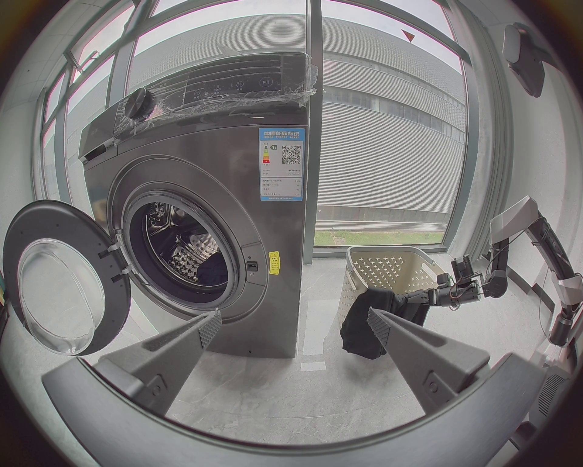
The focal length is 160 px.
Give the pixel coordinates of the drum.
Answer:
[182, 250]

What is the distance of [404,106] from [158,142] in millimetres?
1369

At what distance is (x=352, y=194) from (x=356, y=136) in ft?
1.257

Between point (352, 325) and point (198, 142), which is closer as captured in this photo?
point (198, 142)

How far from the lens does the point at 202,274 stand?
0.523m

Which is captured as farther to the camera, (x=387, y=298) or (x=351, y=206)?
(x=351, y=206)

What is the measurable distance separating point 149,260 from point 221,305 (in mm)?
261

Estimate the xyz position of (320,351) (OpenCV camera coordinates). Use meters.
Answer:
(0.117, 0.480, 0.540)

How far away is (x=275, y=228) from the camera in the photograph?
0.267 metres

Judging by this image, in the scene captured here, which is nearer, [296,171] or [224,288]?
[296,171]

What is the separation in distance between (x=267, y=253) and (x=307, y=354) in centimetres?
51.9

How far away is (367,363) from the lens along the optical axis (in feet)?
1.545

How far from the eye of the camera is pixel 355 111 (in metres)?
0.794

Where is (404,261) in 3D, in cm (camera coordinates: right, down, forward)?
(52.5, 13.0, 62.9)

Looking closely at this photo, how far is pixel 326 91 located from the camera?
73.7cm

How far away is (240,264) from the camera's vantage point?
313 millimetres

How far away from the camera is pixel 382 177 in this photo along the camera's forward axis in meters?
0.985

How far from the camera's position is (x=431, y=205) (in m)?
1.089
